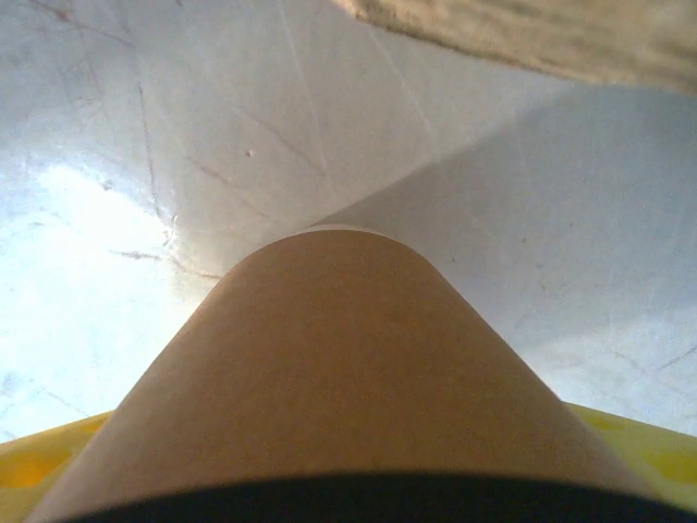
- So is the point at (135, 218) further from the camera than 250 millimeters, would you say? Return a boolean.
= false
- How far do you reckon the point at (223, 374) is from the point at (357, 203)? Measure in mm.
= 60
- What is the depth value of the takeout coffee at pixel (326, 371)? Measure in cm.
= 5.5
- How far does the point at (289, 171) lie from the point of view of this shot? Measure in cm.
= 10.1
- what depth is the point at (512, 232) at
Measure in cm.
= 11.0
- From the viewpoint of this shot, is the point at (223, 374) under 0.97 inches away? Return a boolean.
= false
